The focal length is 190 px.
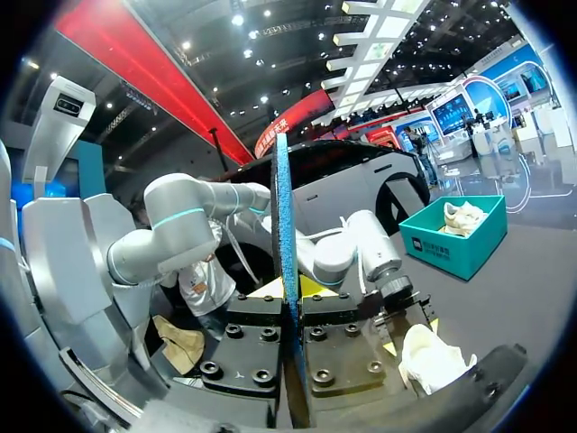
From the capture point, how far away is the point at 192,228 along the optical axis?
0.330 meters

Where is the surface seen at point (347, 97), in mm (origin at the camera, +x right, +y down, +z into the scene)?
(2121, -4229, 6273)

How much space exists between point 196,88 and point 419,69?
807.7 centimetres

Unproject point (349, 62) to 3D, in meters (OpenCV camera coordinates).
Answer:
(1.801, -4.588, 4.568)

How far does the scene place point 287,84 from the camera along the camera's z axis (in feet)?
16.648

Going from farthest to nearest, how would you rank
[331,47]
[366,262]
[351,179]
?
[331,47] → [351,179] → [366,262]

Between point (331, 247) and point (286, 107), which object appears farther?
point (286, 107)

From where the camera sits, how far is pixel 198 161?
18.520ft

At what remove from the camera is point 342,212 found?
105.68 inches

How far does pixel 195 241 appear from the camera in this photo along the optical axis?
0.329 metres

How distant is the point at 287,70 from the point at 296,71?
0.300m

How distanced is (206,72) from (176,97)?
0.998 meters

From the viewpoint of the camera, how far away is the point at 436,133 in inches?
228.34

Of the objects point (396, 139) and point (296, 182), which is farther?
point (396, 139)

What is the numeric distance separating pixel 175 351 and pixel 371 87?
8.569 metres

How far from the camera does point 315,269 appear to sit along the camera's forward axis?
1.470ft

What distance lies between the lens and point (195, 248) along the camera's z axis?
0.327m
